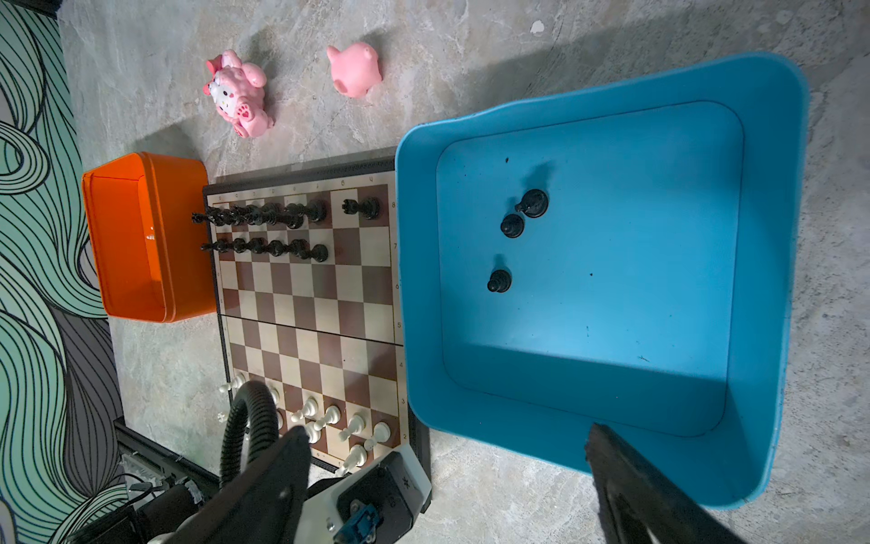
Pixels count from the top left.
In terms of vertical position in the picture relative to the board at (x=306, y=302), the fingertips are further down.
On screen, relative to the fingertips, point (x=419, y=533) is lower.
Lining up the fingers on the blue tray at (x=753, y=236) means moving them 0.150 meters right and 0.034 meters up.
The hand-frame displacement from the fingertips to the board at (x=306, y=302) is 0.136 meters left, 0.077 meters down and 0.196 meters forward.
